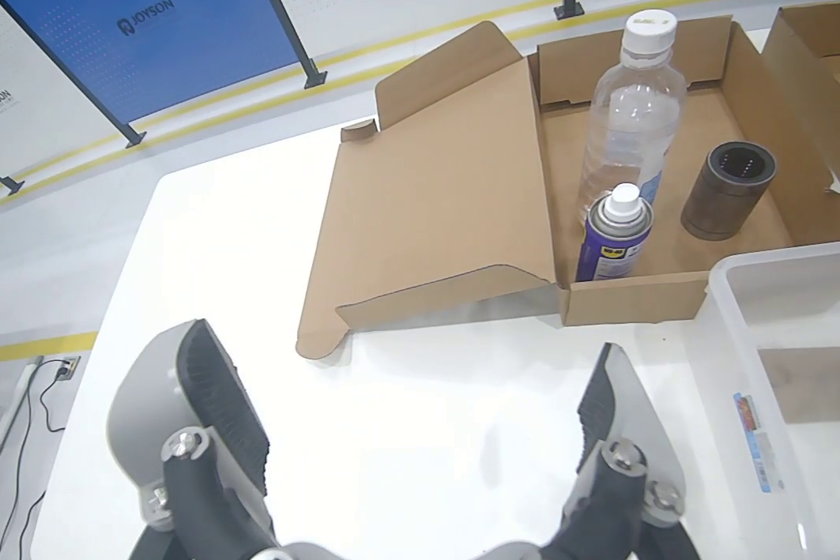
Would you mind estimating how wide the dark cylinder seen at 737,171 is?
Somewhere near 51 millimeters.
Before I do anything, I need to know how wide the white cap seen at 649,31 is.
About 29 millimeters across.
